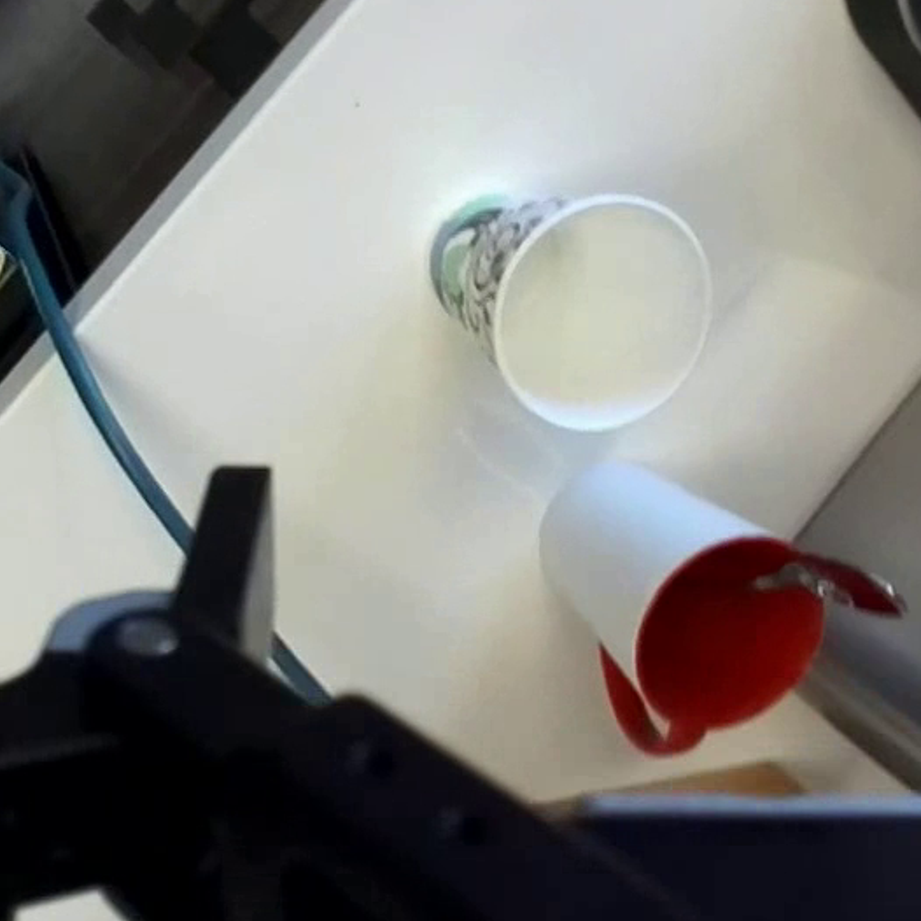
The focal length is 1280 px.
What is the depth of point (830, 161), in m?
0.607
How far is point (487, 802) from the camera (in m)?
0.088
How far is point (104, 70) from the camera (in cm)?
129.1
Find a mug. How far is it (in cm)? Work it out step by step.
Location: (694, 590)
Opposite edges: (614, 463), (782, 696)
Span in the image = sqrt((782 - 614)**2 + (696 - 463)**2) = 287 px
Physical span ~ 12.6 cm
Depth = focal length * physical span / span in the image = 1280 * 12.6 / 287 = 56.2 cm
